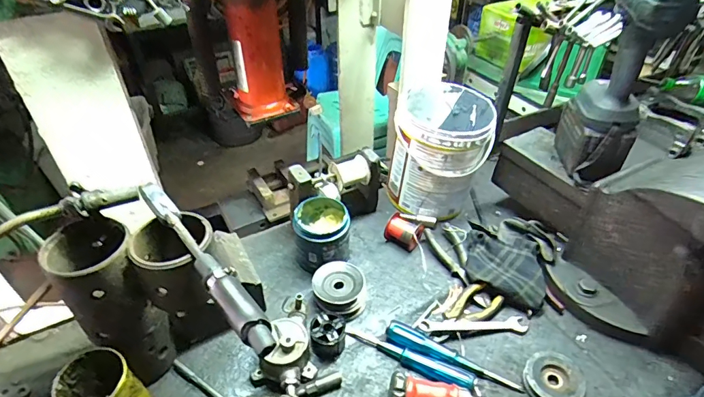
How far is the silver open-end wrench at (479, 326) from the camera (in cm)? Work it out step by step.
Edge pixels: (418, 324), (528, 324)
Physical span across the line of sight: about 16.6 cm
Span in the image = 528 - 418 = 110 px
Focal length: about 430 px
Depth = focal length * physical span / span in the image = 430 * 16.6 / 110 = 64.9 cm
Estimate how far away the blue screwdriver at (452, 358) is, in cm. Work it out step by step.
Edge pixels: (386, 328), (524, 392)
Physical span across the line of sight: about 21.2 cm
Span in the image = sqrt((524 - 386)^2 + (392 - 328)^2) = 152 px
Depth = focal length * physical span / span in the image = 430 * 21.2 / 152 = 60.0 cm
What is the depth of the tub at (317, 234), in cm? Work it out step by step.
Edge pixels: (312, 197), (312, 273)
Physical span across the line of sight: about 12.9 cm
Span in the image = 273 - 197 = 76 px
Depth = focal length * physical span / span in the image = 430 * 12.9 / 76 = 73.0 cm
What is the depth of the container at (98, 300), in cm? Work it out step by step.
Edge pixels: (66, 224), (166, 372)
Physical span across the line of sight: about 22.4 cm
Span in the image = sqrt((166 - 66)^2 + (372 - 224)^2) = 179 px
Depth = focal length * physical span / span in the image = 430 * 22.4 / 179 = 53.8 cm
